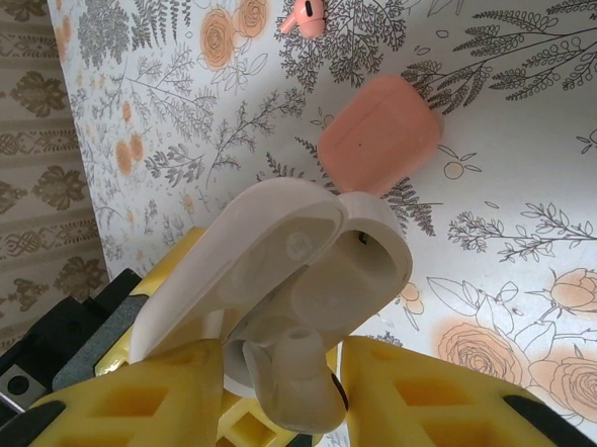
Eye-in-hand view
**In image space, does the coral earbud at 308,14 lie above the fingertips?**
Yes.

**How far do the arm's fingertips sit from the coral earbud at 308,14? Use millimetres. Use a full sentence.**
The distance separating the coral earbud at 308,14 from the fingertips is 171 mm.

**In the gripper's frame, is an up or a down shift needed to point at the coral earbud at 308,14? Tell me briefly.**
Move up.

